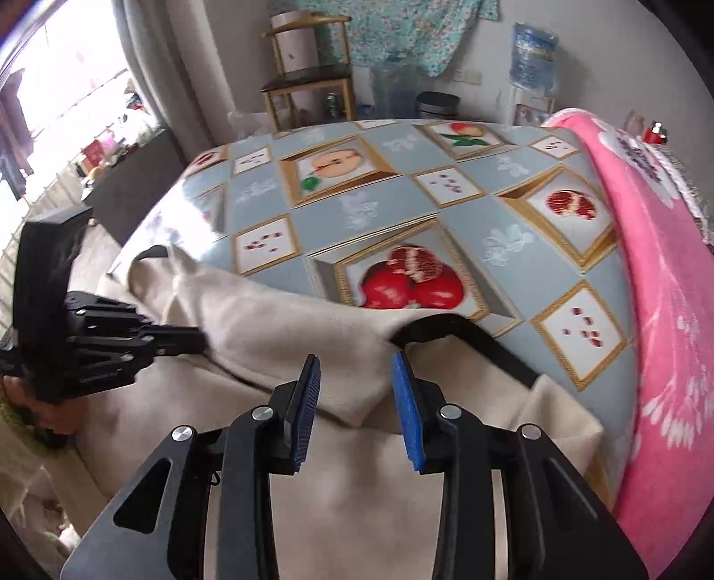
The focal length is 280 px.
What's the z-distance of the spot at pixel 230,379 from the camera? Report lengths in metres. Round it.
0.17 m
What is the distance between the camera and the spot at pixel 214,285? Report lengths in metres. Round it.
0.20 m
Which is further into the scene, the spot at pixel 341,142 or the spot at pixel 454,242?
the spot at pixel 341,142
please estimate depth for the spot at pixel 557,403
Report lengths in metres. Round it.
0.12 m
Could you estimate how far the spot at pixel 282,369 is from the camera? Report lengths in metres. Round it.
0.16 m
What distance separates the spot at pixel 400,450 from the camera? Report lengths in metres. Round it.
0.14 m
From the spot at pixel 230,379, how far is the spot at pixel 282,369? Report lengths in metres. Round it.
0.04 m
